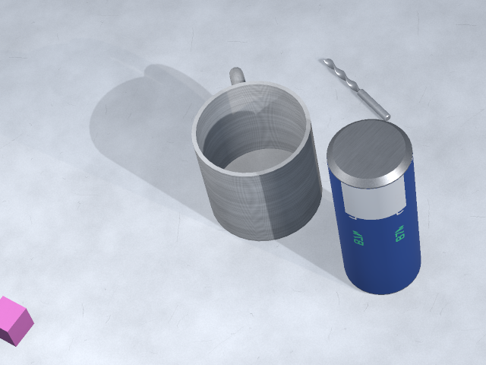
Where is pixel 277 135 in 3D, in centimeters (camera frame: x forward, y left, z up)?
(100.4, -2.5, 3.4)

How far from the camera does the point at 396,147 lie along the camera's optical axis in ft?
2.762

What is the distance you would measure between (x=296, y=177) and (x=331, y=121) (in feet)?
0.361

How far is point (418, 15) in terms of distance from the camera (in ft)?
3.541

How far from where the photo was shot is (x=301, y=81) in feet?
3.470

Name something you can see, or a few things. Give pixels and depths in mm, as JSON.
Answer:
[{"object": "can", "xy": [375, 205], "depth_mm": 847}]

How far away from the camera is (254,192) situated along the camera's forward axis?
3.048ft

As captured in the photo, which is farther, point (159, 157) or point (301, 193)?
point (159, 157)

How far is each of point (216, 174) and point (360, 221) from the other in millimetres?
115

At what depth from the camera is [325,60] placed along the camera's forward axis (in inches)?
41.76

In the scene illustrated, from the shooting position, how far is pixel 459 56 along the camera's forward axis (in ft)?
3.443

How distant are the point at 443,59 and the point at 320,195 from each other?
0.154 m

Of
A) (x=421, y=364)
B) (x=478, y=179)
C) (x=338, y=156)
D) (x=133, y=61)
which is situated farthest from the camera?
(x=133, y=61)

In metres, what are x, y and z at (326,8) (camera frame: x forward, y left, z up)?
(1.098, -0.067, 0.139)

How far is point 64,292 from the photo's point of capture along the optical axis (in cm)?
97.7

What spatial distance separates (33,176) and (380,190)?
0.319 m

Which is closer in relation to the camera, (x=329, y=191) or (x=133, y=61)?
(x=329, y=191)

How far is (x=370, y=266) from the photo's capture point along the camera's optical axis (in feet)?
2.970
